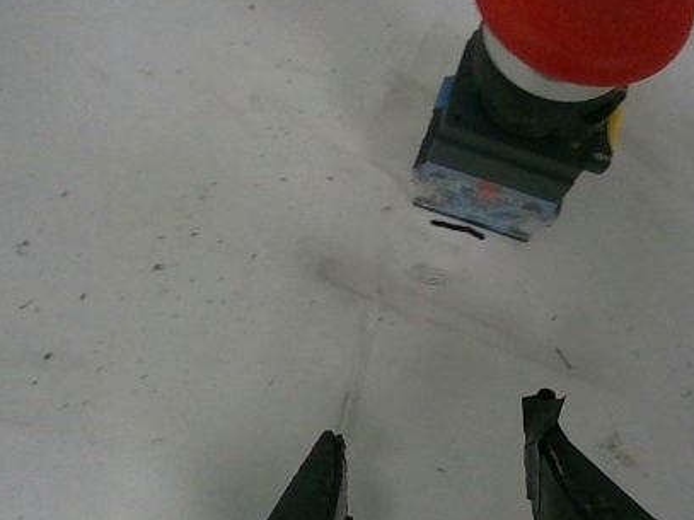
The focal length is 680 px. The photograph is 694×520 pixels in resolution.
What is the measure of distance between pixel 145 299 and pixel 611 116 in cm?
11.4

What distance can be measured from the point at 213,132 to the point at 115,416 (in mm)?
77

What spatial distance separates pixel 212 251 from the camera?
17.0cm

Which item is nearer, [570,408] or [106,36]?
[570,408]

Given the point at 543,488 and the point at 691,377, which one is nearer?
the point at 543,488

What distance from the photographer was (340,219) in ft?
0.575

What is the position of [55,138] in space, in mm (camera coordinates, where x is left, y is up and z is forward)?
(76, 31, 178)

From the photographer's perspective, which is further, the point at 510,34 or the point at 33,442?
the point at 33,442

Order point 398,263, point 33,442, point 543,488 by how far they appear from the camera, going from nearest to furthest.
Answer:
point 543,488
point 33,442
point 398,263

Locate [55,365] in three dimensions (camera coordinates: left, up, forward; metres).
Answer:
(0.068, -0.025, 0.158)

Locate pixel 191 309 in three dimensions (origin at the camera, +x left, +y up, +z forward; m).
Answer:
(0.037, -0.012, 0.164)

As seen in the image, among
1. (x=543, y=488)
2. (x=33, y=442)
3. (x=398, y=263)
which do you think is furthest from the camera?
(x=398, y=263)

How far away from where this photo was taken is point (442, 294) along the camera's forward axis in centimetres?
17.0

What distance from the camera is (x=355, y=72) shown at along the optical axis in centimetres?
19.0

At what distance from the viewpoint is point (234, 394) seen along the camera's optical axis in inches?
6.22

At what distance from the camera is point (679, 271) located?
0.176 meters

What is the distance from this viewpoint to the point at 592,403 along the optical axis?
6.40 inches

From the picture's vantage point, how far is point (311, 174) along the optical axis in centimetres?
17.9

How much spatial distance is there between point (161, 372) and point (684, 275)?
13.5cm

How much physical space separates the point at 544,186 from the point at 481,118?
2.2 cm

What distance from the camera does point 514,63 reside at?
11.8cm

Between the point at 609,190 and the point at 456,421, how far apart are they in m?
0.077

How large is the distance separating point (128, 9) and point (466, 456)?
0.151m
